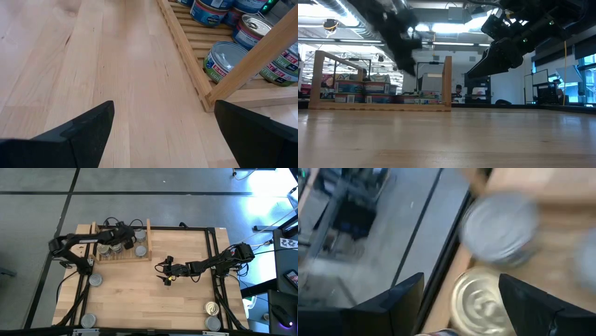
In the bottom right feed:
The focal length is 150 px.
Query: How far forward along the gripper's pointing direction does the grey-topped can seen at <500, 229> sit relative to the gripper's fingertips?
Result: 6.4cm
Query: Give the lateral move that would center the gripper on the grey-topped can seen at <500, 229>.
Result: 4.5cm right
